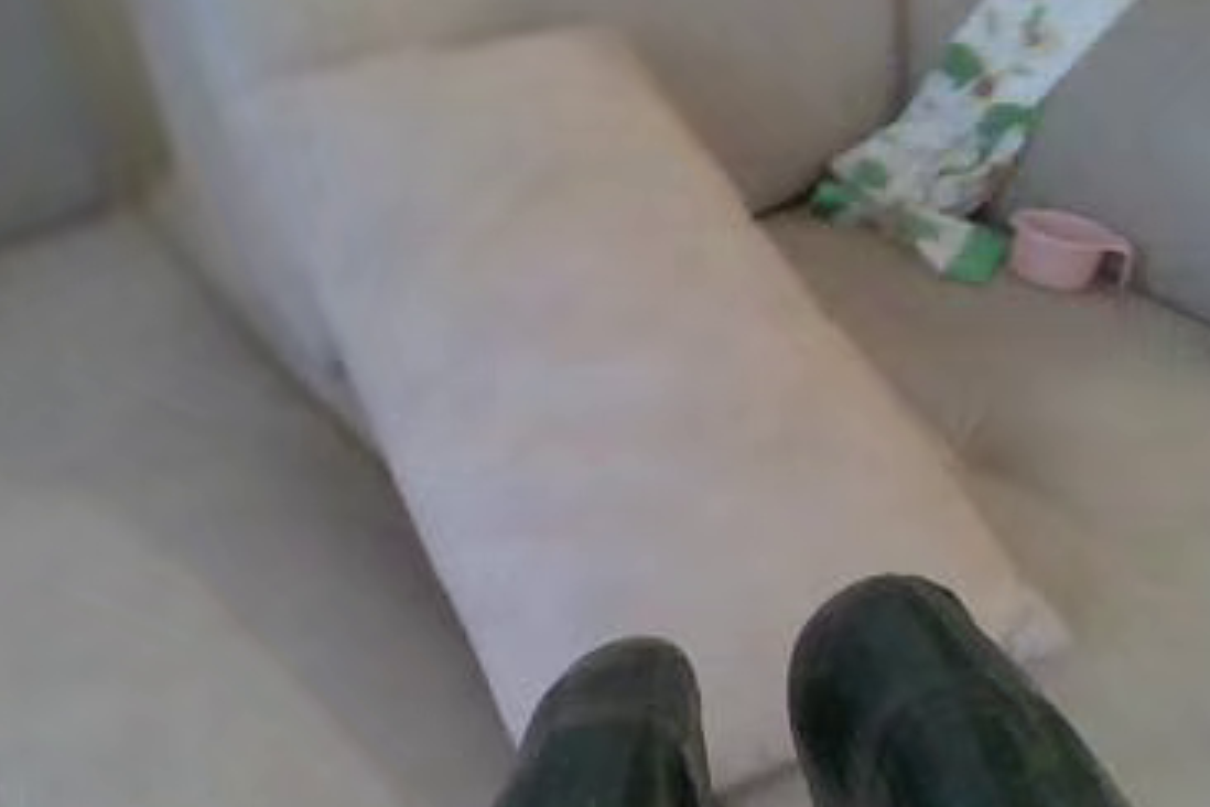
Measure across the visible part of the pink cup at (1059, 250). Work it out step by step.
Physical size ≈ 9.1 cm
Endpoints: (1011, 243), (1132, 261)
Size in pixels = √((1132 - 1011)² + (261 - 243)²) = 122 px
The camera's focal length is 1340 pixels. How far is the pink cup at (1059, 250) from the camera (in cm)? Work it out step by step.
Depth = focal length × physical size / size in pixels = 1340 × 9.1 / 122 = 100.0 cm
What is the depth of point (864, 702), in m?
0.08
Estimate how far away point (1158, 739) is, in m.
0.71
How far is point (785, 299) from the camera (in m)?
0.76
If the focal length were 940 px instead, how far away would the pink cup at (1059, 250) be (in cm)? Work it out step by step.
Depth = focal length × physical size / size in pixels = 940 × 9.1 / 122 = 70.1 cm
